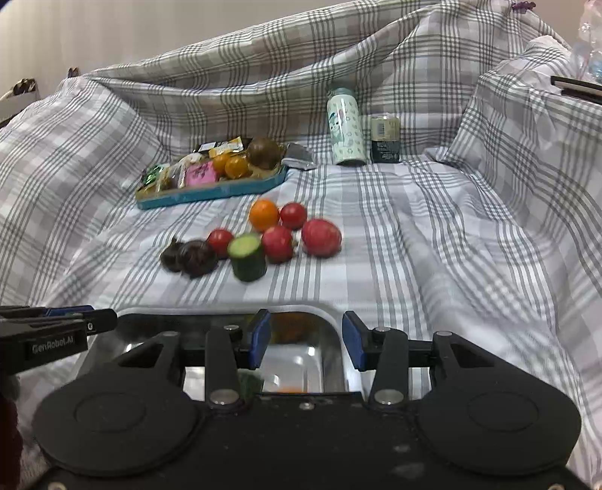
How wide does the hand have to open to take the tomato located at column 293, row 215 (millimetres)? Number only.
34
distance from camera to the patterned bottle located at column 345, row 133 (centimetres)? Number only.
50.2
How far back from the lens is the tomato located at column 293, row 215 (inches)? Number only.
13.7
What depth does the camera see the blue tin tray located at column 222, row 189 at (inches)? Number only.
17.8
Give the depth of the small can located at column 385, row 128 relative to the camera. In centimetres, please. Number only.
49.1
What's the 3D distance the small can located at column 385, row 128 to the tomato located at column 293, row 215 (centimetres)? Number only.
29.1
